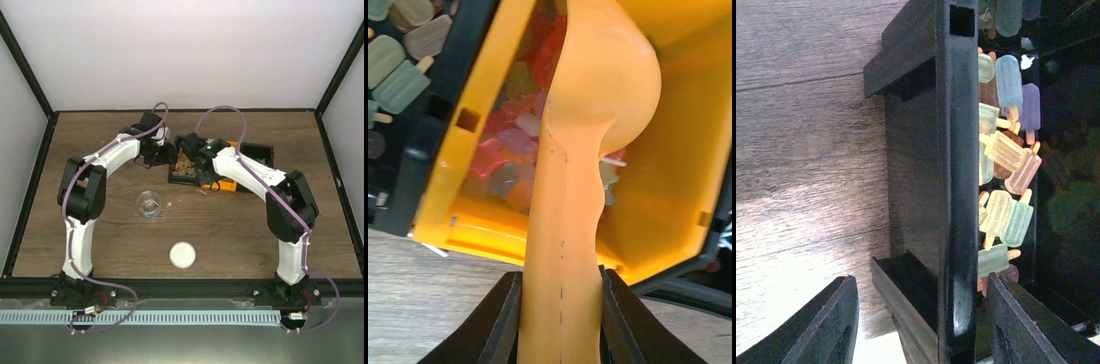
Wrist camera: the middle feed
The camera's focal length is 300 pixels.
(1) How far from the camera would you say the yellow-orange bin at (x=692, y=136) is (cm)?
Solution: approximately 13.9 centimetres
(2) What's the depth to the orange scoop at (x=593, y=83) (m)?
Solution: approximately 0.093 metres
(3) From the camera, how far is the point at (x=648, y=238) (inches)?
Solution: approximately 5.7 inches
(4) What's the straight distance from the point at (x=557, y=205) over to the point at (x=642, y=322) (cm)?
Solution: approximately 3.6 centimetres
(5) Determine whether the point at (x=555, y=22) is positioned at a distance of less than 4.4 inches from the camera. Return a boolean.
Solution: false
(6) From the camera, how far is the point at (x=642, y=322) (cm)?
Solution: approximately 5.8 centimetres
